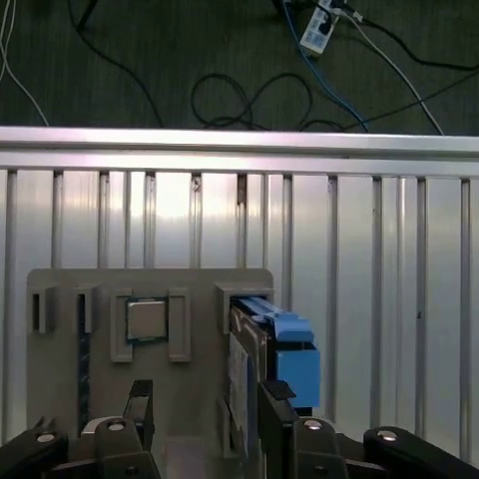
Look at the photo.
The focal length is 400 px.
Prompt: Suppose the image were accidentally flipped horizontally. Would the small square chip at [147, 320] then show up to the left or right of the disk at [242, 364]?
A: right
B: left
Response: A

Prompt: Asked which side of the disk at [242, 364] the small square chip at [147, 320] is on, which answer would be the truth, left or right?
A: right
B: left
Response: B

